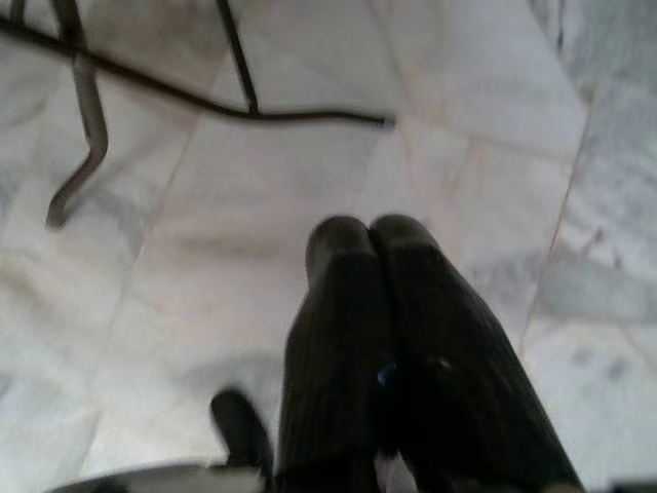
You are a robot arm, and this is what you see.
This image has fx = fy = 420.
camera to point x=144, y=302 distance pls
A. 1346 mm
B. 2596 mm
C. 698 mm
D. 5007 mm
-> C.
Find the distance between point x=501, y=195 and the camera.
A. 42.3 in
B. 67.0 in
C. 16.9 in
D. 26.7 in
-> D.
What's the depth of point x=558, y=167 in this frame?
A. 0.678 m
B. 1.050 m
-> A.
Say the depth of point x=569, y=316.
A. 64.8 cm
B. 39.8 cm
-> A.
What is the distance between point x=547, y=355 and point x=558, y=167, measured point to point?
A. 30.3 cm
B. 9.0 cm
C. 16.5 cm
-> A.
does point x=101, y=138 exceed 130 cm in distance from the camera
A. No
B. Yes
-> A.
